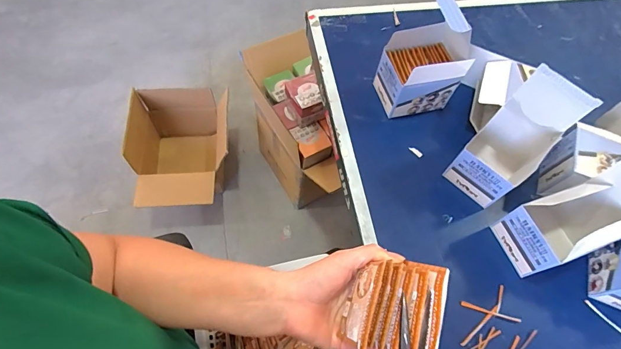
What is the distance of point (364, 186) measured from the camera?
1.701 ft

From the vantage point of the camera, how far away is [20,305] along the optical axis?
22.5 cm

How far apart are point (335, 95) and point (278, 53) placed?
574 millimetres

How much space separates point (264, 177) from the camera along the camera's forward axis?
1355 mm

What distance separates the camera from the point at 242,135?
160.0 cm

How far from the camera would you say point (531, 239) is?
43.9 centimetres

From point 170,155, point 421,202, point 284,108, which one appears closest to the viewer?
point 421,202

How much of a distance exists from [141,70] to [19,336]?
1.646 m

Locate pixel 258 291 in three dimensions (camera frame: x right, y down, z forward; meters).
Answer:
(-0.048, 0.109, 0.332)

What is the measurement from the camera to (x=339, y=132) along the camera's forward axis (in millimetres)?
562

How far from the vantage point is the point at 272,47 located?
1.099 metres

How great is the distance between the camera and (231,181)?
136.5cm

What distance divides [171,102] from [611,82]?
1.208m

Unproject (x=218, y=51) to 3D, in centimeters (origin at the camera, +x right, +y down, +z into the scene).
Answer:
(-44.8, -59.9, 172.3)

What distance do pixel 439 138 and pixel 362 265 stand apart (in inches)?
12.63

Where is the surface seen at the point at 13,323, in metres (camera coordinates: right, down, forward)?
(-0.181, 0.091, 0.215)

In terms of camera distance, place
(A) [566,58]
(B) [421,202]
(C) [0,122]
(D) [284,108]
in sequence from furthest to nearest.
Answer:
(C) [0,122], (D) [284,108], (A) [566,58], (B) [421,202]

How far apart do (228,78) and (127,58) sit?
50.9 cm

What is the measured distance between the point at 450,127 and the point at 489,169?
13.0 cm

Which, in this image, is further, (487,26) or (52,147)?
(52,147)

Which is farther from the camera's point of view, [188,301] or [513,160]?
[513,160]

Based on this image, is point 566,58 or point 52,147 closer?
point 566,58

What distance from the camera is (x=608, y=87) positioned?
0.656 m
